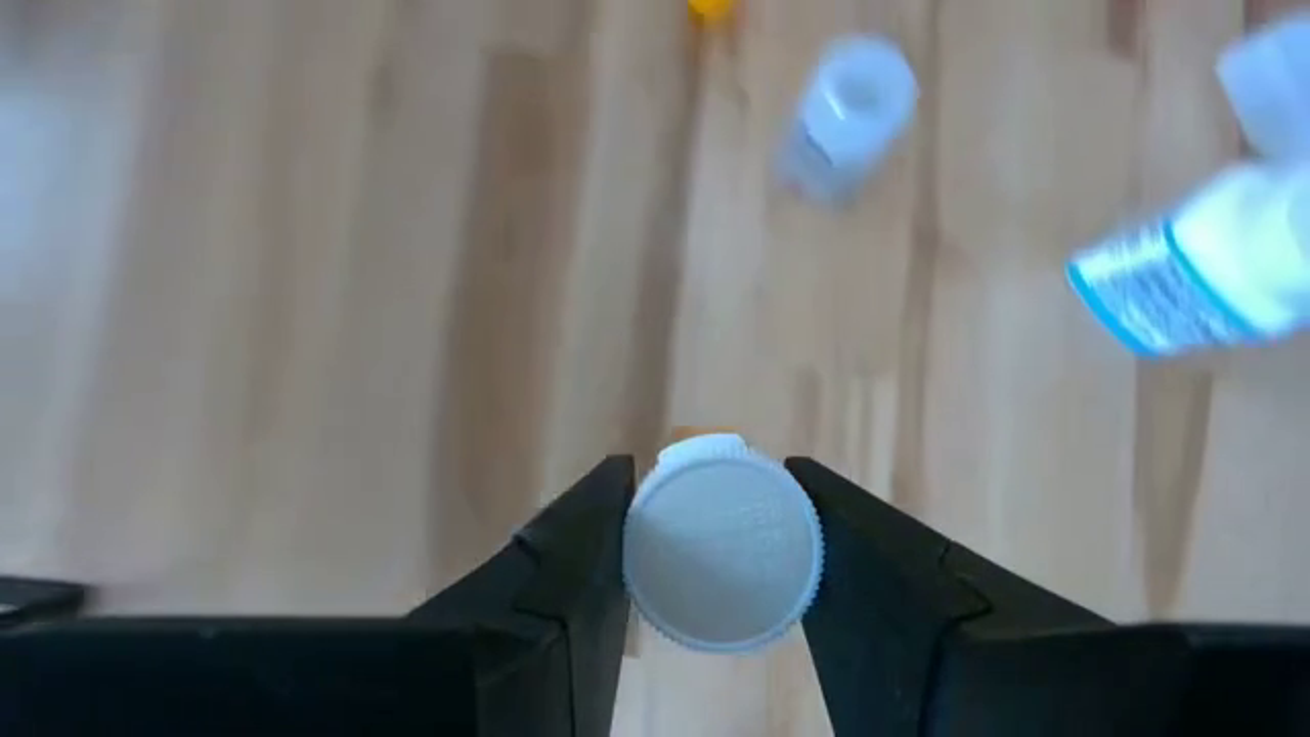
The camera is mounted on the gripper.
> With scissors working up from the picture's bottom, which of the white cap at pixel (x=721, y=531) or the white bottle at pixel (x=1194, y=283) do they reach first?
The white cap
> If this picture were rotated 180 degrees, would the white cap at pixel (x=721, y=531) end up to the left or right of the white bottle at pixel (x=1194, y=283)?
Right
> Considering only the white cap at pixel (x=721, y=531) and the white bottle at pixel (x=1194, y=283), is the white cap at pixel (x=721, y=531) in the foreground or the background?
The foreground
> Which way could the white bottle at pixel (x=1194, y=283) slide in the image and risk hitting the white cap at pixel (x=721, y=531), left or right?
Left
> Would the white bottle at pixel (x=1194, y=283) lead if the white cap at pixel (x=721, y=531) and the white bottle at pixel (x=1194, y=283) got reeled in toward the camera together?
No
